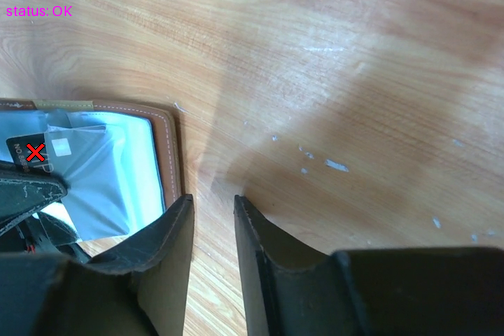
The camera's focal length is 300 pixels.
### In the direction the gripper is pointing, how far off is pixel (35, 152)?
Still 32 mm.

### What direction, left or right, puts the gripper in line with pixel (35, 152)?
I'd say left.

